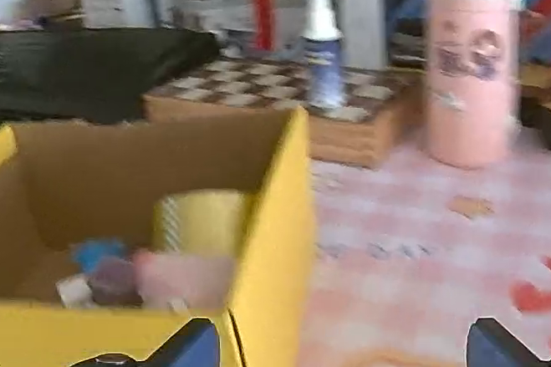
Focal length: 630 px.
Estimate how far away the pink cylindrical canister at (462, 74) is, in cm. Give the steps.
Actual span ≈ 8.3 cm
Edge pixels: (426, 74), (519, 74)
Span in the image = 519 - 426 = 93 px
Distance = focal length * actual span / span in the image = 630 * 8.3 / 93 = 56.2 cm
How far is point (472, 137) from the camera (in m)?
0.553
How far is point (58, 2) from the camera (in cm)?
104.1
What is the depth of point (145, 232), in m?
0.464
